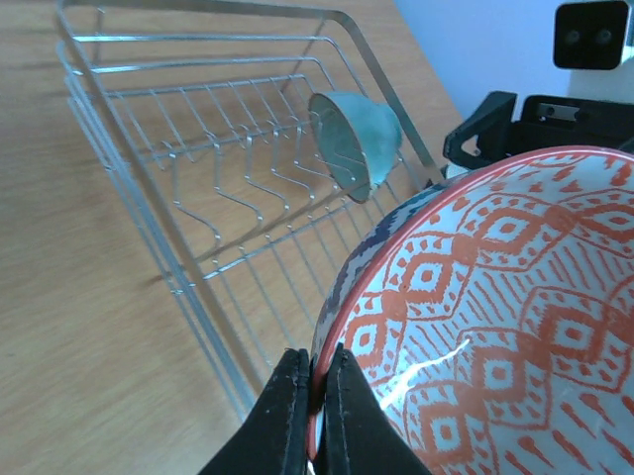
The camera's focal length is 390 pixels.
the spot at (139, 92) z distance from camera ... 36 cm
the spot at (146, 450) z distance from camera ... 27 cm
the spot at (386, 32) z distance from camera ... 72 cm
